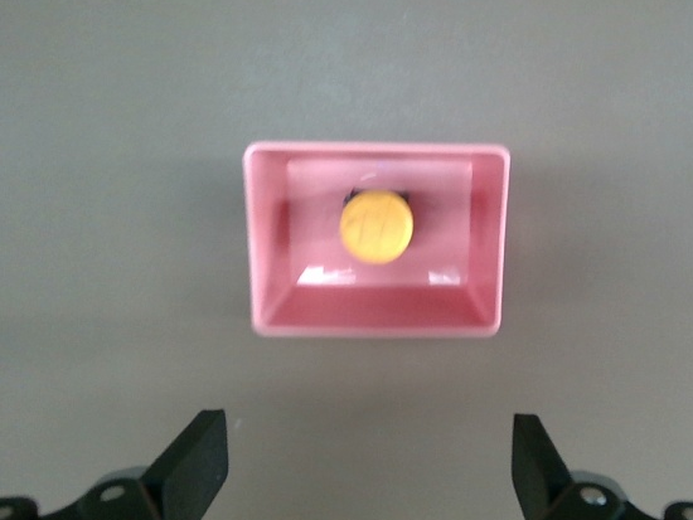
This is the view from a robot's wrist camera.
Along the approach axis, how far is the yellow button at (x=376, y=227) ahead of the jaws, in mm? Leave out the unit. 102
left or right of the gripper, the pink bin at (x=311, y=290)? left
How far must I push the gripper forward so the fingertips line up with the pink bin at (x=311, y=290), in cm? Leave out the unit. 18.8
